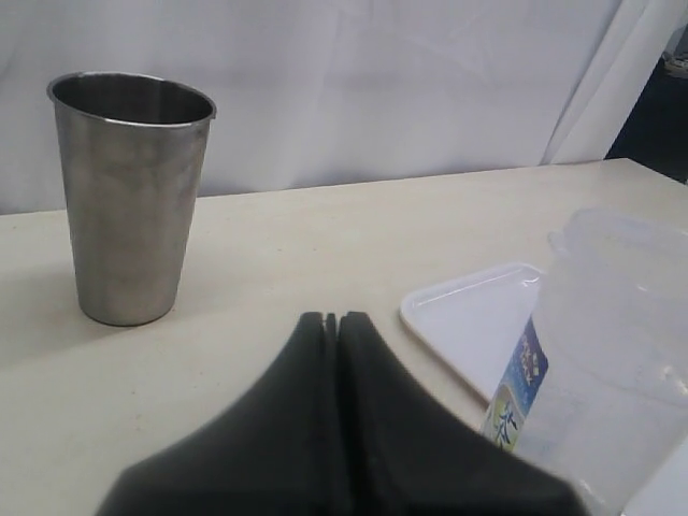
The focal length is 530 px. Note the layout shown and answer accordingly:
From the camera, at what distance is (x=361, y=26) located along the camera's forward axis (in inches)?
21.87

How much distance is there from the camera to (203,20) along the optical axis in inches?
18.58

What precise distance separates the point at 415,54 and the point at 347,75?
0.301ft

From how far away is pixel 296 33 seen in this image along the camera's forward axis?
52.1cm

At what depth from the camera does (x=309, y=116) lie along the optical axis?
22.77 inches

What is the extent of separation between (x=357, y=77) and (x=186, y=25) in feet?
0.64

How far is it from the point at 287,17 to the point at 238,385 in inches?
13.66

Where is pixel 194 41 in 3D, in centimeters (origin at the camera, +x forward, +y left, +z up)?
(47.7, 13.3, 17.3)

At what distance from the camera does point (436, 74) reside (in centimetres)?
64.4

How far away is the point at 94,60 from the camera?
1.466ft

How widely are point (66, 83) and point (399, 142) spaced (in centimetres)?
42.1

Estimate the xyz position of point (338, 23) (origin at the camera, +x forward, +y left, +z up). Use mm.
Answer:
(538, 4, 214)

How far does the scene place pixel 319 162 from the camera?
0.62 metres

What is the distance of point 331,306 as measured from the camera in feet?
1.40

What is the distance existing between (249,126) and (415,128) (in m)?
0.23

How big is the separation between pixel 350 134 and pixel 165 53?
23.0 centimetres

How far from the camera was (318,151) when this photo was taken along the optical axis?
1.996 feet

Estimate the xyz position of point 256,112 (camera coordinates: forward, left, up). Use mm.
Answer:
(543, 88, 125)
